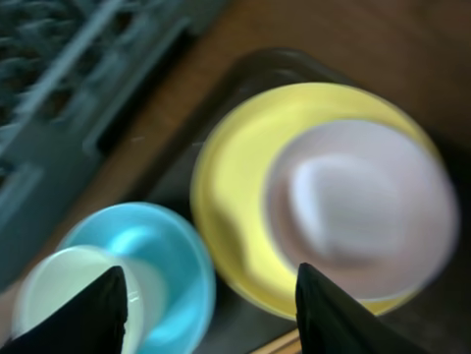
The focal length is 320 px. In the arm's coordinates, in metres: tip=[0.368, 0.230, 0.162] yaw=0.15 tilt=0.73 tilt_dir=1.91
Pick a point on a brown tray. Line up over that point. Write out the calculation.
Brown tray: at (457, 320)
Where the gripper would land: (238, 279)
Offset right in the image ≈ 0.155 m
Offset up in the image ≈ -0.025 m
Image right, in the arm's axes = (cos(yaw), sin(yaw)) = (cos(0.15), sin(0.15)) = (0.989, 0.149)
Image up, in the arm's axes = (-sin(yaw), cos(yaw)) = (-0.149, 0.989)
Move = offset right × image right + offset up × image up = 0.155 × (0.989, 0.149) + (-0.025) × (-0.149, 0.989) = (0.157, -0.002) m
Goal = tip + move = (0.368, 0.230) + (0.157, -0.002) = (0.525, 0.228) m
Length of the move = √(0.157² + (-0.002)²) = 0.157 m
Lined up before moving (within 0.02 m)? 0.157 ≥ 0.02, so no
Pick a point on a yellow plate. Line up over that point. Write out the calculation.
Yellow plate: at (248, 139)
Where the gripper would land: (238, 279)
Offset right in the image ≈ 0.010 m
Offset up in the image ≈ 0.114 m
Image right, in the arm's axes = (cos(yaw), sin(yaw)) = (cos(0.15), sin(0.15)) = (0.989, 0.149)
Image up, in the arm's axes = (-sin(yaw), cos(yaw)) = (-0.149, 0.989)
Move = offset right × image right + offset up × image up = 0.010 × (0.989, 0.149) + 0.114 × (-0.149, 0.989) = (-0.007, 0.114) m
Goal = tip + move = (0.368, 0.230) + (-0.007, 0.114) = (0.361, 0.344) m
Length of the move = √((-0.007)² + 0.114²) = 0.114 m
Lined up before moving (within 0.02 m)? 0.114 ≥ 0.02, so no
